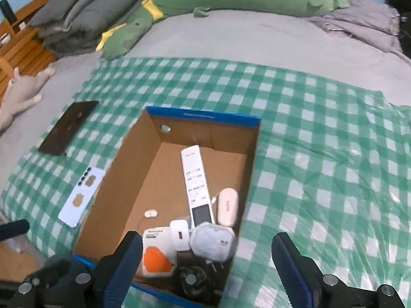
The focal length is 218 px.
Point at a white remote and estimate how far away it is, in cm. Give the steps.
Pixel: (196, 181)
Opposite edges: (186, 188), (206, 184)
Apparent span = sqrt((206 - 186)^2 + (188 - 184)^2) = 20 px
Physical span ≈ 4.1 cm
Depth = focal length * physical span / apparent span = 218 * 4.1 / 20 = 44.7 cm
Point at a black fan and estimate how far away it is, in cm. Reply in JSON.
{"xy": [191, 279], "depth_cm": 28.1}
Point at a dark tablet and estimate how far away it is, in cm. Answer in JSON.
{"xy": [70, 126], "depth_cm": 61.6}
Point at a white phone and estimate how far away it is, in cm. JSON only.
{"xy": [82, 197], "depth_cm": 45.5}
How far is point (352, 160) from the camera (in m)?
0.385
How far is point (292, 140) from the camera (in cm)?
43.3
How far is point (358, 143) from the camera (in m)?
0.400
